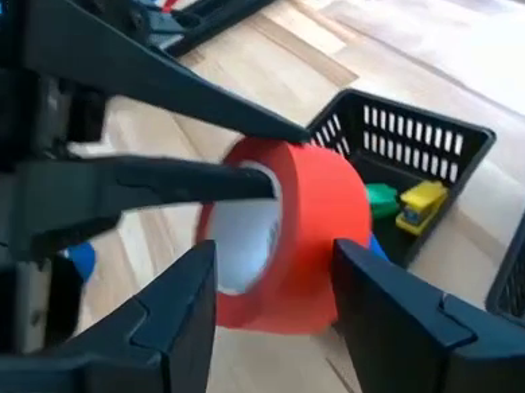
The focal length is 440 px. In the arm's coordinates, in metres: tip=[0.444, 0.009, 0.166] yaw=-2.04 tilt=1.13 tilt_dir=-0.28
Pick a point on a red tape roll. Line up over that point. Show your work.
Red tape roll: pixel (261, 226)
Going straight down, the gripper lands at: (288, 269)
Offset right in the picture ≈ -0.010 m
Offset up in the picture ≈ 0.025 m
Picture right, in the arm's axes = (cos(yaw), sin(yaw)) = (cos(-2.04), sin(-2.04)) = (-0.452, -0.892)
Picture up, in the arm's axes = (-sin(yaw), cos(yaw)) = (0.892, -0.452)
Move = offset right × picture right + offset up × picture up = -0.010 × (-0.452, -0.892) + 0.025 × (0.892, -0.452) = (0.027, -0.002) m
Goal = tip + move = (0.444, 0.009) + (0.027, -0.002) = (0.471, 0.007) m
Length of the move = √(0.027² + (-0.002)²) = 0.027 m
Lined up already (within 0.02 m)? 0.027 ≥ 0.02, so no
